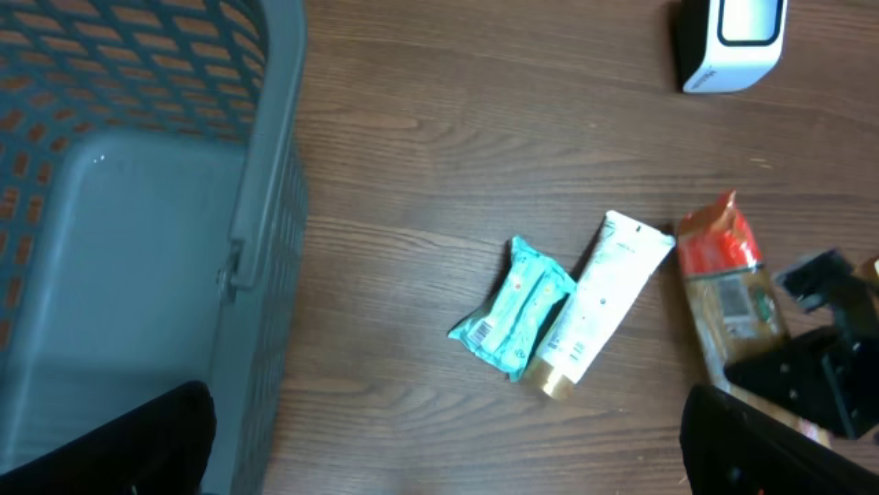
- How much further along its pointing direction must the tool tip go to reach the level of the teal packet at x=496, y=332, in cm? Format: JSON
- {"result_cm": 29.1}
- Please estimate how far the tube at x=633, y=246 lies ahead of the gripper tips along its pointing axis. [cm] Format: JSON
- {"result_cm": 34.6}
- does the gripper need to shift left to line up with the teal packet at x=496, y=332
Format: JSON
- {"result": false}
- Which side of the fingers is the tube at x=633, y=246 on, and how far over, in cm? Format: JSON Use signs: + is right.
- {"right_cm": 19.9}
